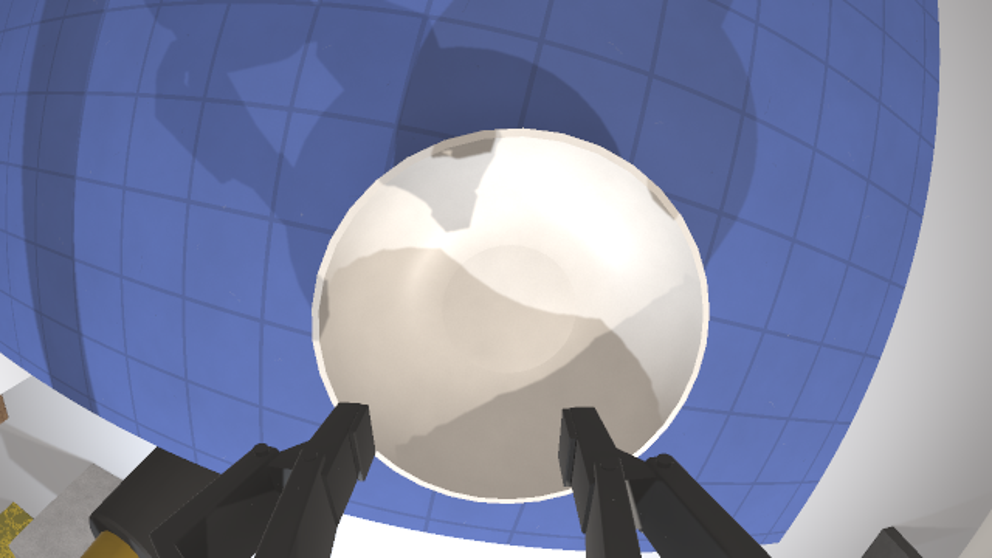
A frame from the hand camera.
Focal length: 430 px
I need the distance from the fingertips to the bowl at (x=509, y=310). -> roughly 3.2 inches
I need the distance from the fingertips to the spot at (x=899, y=293). -> roughly 12.5 inches
I need the distance from the fingertips to the spot at (x=845, y=135). -> roughly 10.5 inches
I need the distance from the fingertips to the spot at (x=140, y=157). -> roughly 9.1 inches
